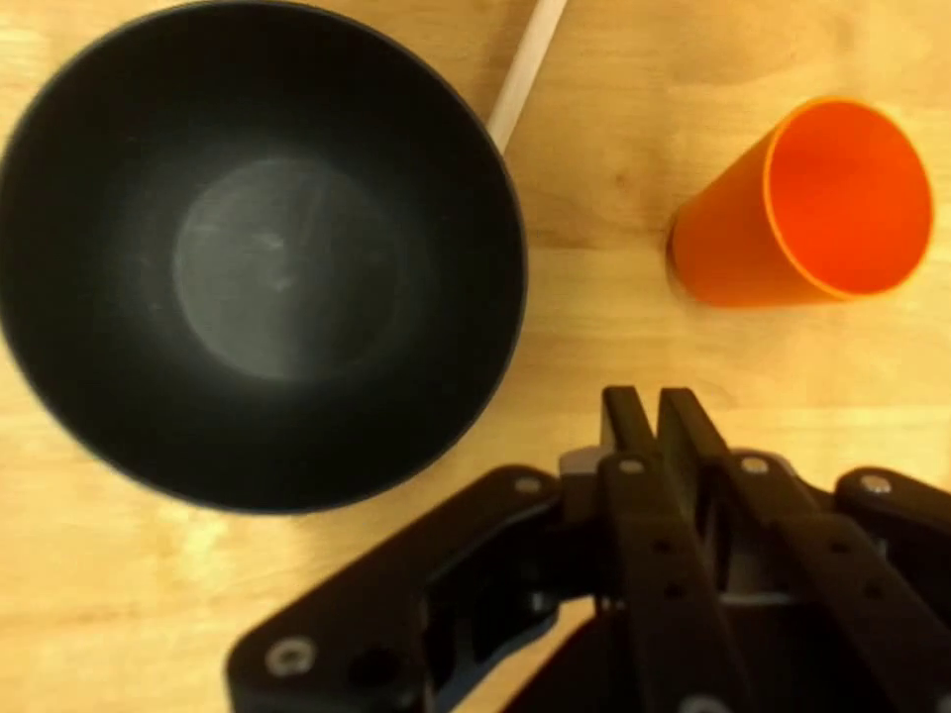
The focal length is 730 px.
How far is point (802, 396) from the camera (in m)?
0.369
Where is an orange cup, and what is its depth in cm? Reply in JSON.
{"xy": [804, 229], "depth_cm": 31.7}
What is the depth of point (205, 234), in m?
0.296
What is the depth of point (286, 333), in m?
0.307
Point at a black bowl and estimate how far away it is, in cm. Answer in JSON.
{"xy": [259, 239], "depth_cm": 30.1}
